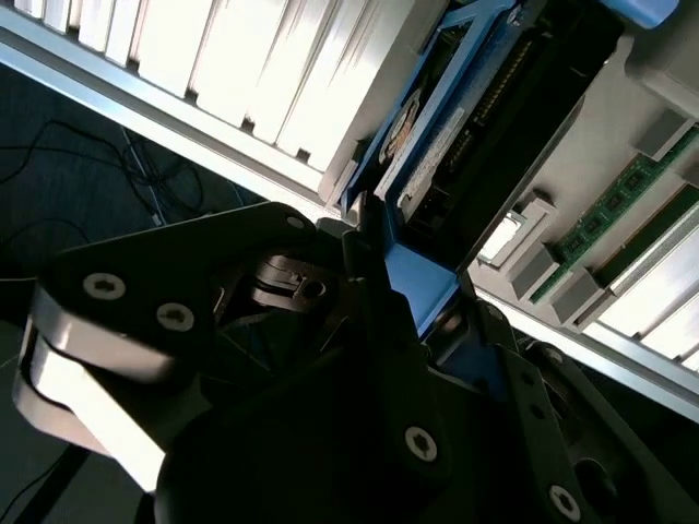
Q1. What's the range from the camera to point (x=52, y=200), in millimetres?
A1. 1273 millimetres

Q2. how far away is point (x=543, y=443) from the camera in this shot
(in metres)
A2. 0.077 metres

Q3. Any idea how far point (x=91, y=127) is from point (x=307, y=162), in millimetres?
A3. 1132 millimetres

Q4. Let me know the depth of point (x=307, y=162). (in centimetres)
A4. 28.7 centimetres

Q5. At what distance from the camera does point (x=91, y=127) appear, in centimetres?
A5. 115.4 centimetres

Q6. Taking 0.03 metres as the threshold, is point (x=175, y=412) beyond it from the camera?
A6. yes

